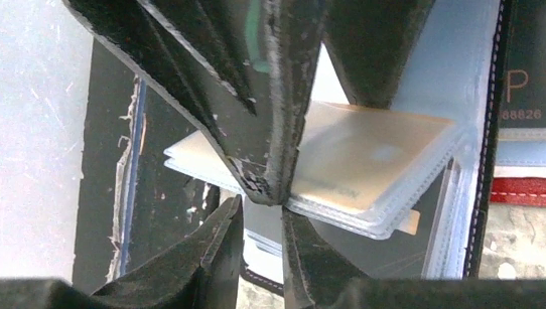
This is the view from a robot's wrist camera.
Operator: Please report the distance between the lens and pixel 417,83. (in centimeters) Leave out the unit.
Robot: 14.8
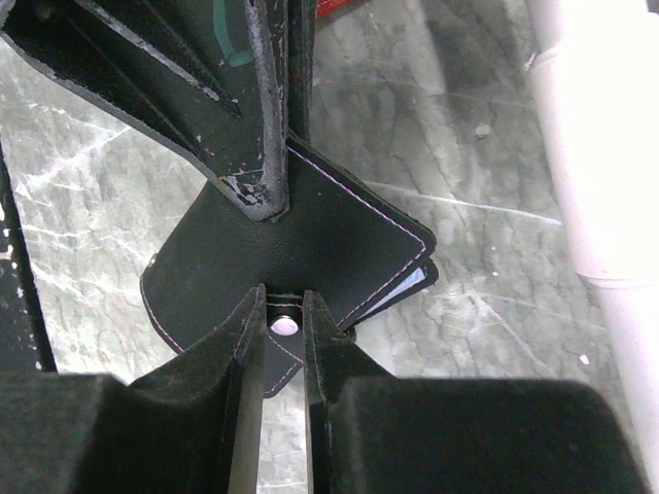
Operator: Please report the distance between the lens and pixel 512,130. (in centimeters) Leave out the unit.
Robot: 17.3
